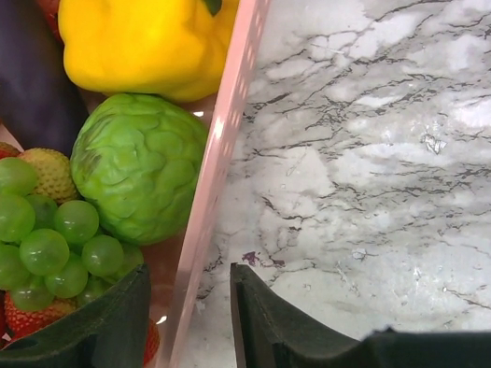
Input: Need to move the gripper toward the green lumpy fruit at (138, 163) — which way sideways should it go?
Output: left
Input: To get to the green lumpy fruit at (138, 163), what vertical direction in the photo does the yellow pepper need to move in?
Output: down
Input: Relative to the gripper, is the yellow pepper on the right or the left in this photo?
Output: left
